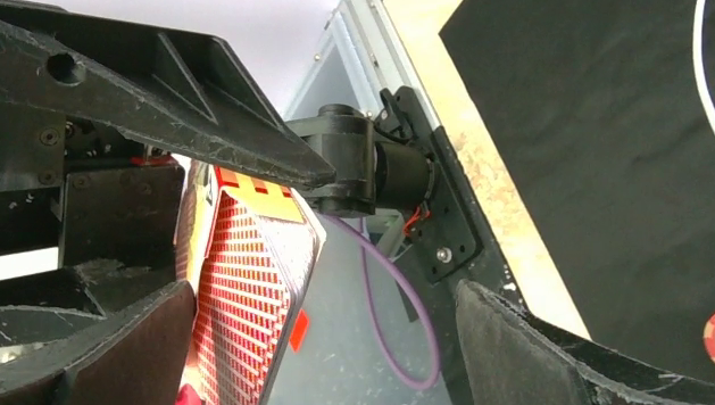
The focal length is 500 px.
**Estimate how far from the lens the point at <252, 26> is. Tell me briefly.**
About 0.651 m from the camera.

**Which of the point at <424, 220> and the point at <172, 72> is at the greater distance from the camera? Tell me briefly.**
The more distant is the point at <424, 220>.

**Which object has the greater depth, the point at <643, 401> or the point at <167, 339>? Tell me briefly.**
It would be the point at <167, 339>.

